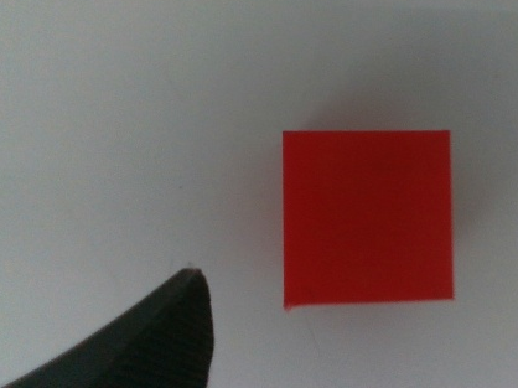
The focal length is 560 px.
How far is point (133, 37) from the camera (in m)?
0.20
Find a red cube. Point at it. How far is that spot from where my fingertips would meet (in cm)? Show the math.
Where the fingertips would meet: pixel (378, 318), depth ~ 11.9 cm
Red cube: pixel (367, 217), depth ~ 15.2 cm
Ahead = object depth - fingertip depth = 15.2 - 11.9 = 3.3 cm
Right of the fingertips ~ -0.1 cm
Down from the fingertips ~ -1.8 cm
Straight-line distance = sqrt(ahead**2 + right**2 + down**2) = sqrt(3.3**2 + (-0.1)**2 + (-1.8)**2) = 3.8 cm
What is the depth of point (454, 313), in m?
0.21
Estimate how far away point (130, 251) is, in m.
0.20
